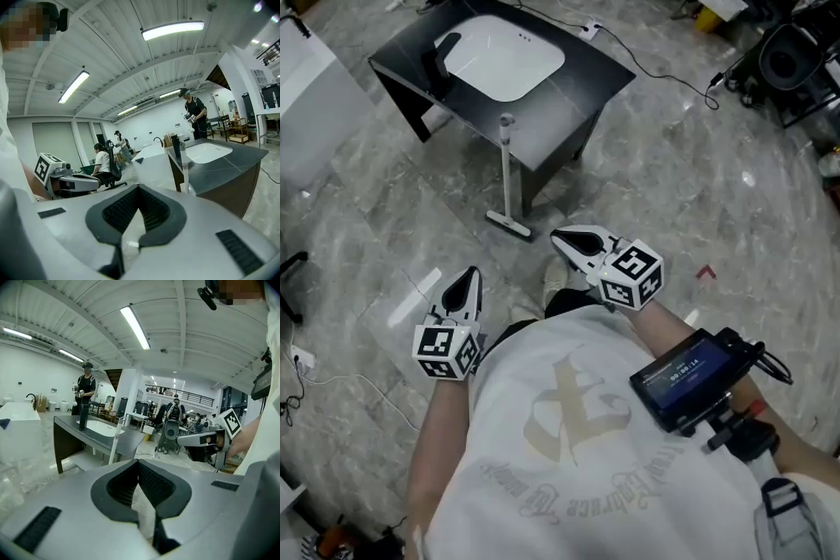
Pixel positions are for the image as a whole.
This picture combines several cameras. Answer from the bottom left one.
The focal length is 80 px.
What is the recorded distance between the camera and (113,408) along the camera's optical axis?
3.529 metres

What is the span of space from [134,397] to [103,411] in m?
1.575

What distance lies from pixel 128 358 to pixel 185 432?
3.206 meters

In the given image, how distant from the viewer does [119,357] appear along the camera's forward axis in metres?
2.790

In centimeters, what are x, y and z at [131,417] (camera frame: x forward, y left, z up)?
(308.1, 33.9, 9.3)

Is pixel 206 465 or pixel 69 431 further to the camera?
pixel 206 465

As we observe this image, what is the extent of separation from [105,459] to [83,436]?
2.154ft

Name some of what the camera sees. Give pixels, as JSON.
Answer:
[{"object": "pole", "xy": [115, 442]}]

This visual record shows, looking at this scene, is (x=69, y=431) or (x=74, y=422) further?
(x=74, y=422)

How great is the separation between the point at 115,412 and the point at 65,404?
2872mm

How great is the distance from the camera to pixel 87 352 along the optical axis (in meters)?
2.401

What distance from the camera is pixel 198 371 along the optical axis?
223.4 cm

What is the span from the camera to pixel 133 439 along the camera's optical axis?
0.619 meters

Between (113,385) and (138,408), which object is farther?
(113,385)

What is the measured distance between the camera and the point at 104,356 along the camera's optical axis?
9.145 ft

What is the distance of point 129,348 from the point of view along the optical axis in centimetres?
214.0

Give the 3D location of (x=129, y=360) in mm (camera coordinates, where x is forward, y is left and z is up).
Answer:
(2741, 369, 2307)

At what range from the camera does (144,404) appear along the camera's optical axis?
124.01 inches
